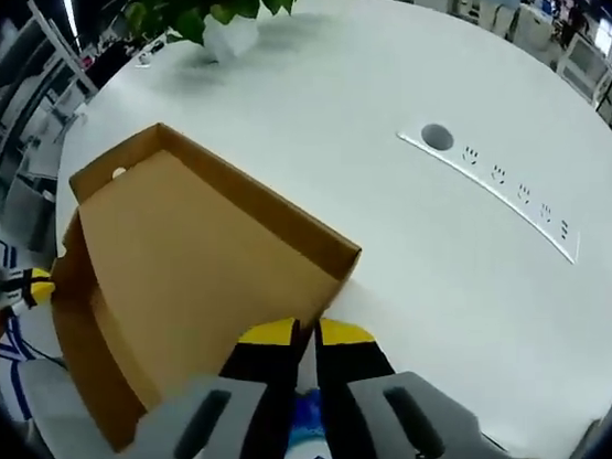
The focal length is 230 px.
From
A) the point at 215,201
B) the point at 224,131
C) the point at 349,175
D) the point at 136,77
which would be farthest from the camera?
the point at 136,77

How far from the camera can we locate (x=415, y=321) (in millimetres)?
170

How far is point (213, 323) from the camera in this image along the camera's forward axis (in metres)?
0.142

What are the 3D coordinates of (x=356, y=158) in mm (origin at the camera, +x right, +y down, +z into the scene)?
(54, -75, 234)

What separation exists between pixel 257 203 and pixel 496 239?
232 millimetres

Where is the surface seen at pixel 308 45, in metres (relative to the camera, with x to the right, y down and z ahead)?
(0.004, -0.350, 0.344)

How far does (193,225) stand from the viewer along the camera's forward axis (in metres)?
0.190

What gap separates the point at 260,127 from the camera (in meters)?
0.278

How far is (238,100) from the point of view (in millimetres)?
313

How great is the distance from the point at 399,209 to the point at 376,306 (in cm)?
9.2

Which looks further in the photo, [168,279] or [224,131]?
[224,131]

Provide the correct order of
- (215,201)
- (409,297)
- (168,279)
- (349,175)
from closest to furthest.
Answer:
(168,279)
(409,297)
(215,201)
(349,175)

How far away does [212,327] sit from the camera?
0.461 feet

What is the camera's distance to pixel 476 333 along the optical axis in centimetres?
15.1

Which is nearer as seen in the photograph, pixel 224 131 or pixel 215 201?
pixel 215 201

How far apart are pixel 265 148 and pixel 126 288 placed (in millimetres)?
213

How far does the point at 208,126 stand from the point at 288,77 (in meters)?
0.146

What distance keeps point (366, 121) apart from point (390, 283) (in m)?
0.184

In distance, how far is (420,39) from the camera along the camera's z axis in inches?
12.03

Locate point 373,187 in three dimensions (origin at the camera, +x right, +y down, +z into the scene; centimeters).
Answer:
(6.6, -4.1, 21.9)

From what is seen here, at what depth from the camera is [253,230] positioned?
0.192 m

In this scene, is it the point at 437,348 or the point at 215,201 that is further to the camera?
the point at 215,201

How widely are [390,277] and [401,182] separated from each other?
9.5cm
